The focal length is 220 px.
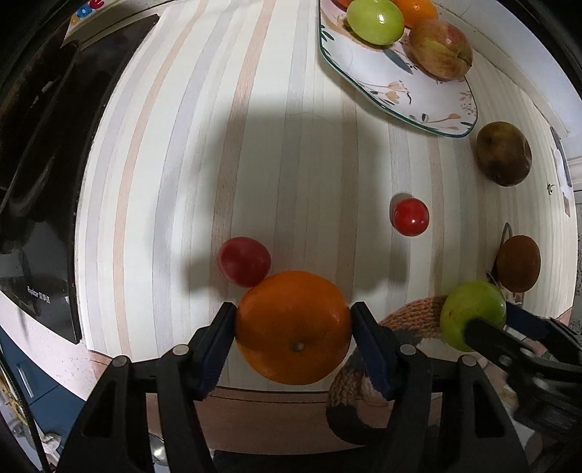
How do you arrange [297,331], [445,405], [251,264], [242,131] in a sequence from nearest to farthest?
[445,405] < [297,331] < [251,264] < [242,131]

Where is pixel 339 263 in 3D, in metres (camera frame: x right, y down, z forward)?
(0.028, 0.010, 0.136)

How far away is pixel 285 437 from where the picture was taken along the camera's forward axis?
12.8cm

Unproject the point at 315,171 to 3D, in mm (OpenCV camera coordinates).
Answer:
(14, -48, 136)

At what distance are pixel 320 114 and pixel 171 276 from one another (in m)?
0.148

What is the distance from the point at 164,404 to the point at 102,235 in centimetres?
14.6

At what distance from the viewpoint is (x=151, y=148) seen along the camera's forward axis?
127 mm

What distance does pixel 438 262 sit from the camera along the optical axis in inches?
5.60

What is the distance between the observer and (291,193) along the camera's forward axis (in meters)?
0.134

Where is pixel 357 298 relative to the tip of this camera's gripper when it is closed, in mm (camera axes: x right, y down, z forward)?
(41, -2, 6)

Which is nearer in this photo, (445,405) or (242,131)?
(445,405)

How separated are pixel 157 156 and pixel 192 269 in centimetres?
8.5

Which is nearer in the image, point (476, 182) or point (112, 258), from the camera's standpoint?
point (112, 258)

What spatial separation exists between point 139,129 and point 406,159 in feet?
0.678

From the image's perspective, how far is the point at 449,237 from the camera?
0.144 m

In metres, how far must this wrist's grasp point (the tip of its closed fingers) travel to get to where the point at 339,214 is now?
0.062

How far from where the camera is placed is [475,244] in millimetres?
147

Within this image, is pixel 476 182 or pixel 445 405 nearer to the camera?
pixel 445 405

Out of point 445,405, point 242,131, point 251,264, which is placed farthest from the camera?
point 242,131

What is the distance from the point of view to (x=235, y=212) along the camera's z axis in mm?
132

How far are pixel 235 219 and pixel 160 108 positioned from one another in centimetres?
11.6

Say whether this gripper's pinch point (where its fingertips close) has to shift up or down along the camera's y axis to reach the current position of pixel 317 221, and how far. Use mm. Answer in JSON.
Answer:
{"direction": "up", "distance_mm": 50}

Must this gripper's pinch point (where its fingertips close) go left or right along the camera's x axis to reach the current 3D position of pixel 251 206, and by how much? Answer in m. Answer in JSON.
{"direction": "left", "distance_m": 0.025}

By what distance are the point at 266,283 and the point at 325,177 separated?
0.076 meters

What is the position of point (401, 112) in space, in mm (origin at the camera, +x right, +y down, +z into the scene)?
(75, -94, 123)

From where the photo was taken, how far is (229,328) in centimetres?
9.4

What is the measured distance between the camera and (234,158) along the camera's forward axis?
5.20 inches
